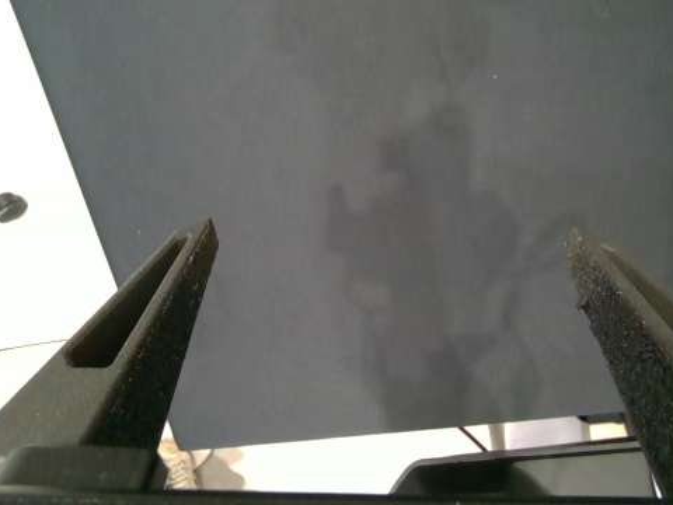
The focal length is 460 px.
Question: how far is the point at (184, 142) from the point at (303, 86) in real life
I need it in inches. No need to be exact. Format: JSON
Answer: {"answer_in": 4}

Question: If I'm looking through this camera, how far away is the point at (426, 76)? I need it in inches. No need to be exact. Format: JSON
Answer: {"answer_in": 12}

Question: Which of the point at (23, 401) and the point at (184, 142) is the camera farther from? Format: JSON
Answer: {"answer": "point at (184, 142)"}

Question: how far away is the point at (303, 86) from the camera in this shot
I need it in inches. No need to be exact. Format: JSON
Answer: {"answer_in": 12}

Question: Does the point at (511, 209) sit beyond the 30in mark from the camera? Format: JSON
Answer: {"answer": false}

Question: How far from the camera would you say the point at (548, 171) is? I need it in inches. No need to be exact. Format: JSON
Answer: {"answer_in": 12}

